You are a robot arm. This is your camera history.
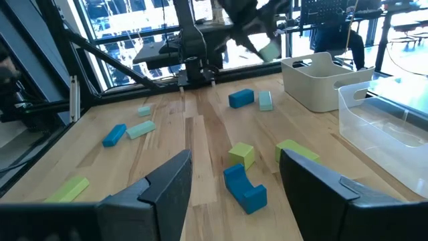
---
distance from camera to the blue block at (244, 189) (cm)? 28.9
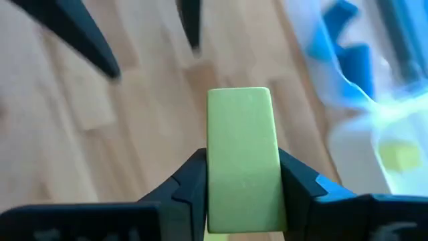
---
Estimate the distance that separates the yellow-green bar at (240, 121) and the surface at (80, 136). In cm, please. 21.3
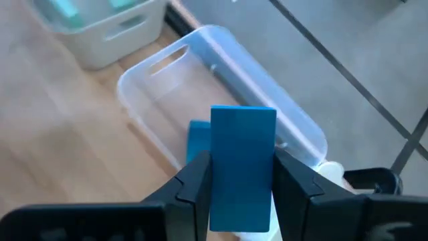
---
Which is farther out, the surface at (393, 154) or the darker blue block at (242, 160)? surface at (393, 154)
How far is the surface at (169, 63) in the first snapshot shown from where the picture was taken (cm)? 104.5
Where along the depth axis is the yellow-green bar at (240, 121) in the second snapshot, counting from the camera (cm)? 9.3
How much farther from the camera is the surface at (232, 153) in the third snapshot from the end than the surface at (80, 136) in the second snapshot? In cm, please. 10.4
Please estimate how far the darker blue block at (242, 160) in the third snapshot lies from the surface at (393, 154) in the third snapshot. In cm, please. 182.6
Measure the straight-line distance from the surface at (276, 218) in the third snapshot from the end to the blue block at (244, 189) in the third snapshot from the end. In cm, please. 5.2
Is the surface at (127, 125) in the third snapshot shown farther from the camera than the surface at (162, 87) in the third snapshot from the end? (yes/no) no
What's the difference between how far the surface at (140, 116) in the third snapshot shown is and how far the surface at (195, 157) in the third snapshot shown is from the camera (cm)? 18.6
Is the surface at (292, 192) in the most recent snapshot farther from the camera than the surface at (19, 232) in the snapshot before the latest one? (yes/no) yes
